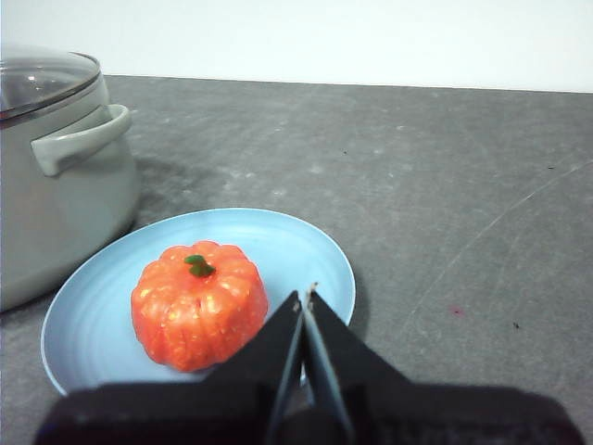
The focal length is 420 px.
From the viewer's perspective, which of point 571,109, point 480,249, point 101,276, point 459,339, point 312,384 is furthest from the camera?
point 571,109

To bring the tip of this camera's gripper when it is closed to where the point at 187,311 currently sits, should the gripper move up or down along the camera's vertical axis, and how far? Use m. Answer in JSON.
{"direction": "down", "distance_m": 0.022}

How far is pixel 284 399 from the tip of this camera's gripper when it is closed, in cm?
4.5

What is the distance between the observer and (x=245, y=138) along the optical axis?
55.8 cm

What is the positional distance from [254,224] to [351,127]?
27.8 centimetres

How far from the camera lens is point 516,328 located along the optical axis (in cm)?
27.2

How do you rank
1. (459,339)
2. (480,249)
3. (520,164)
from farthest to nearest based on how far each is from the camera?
(520,164) → (480,249) → (459,339)

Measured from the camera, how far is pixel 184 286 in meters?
0.235

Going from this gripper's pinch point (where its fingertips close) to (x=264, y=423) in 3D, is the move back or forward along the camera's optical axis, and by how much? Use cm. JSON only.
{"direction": "back", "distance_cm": 6.7}

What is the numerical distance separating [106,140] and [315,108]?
1.365 ft

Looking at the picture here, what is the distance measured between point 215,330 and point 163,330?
0.028 meters

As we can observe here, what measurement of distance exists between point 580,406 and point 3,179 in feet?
1.160

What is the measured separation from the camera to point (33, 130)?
0.259m

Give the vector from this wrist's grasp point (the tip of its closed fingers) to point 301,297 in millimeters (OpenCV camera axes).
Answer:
(-1, 25, 146)

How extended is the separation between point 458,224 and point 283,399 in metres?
0.316

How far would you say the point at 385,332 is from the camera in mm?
275

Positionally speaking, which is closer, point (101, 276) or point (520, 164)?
point (101, 276)

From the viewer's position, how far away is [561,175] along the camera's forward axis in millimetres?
433

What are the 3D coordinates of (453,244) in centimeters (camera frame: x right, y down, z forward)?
(12.4, 1.9, 34.7)

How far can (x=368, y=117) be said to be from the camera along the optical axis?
60.3 centimetres

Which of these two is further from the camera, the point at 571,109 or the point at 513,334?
the point at 571,109

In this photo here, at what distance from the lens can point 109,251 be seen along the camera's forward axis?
0.320 metres

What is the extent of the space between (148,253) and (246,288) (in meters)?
0.134

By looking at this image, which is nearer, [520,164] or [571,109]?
[520,164]

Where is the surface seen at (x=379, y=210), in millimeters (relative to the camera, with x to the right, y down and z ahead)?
(71, -10, 395)

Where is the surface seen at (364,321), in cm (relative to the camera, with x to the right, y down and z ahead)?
(4.1, 6.8, 28.4)

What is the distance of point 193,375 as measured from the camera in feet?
0.808
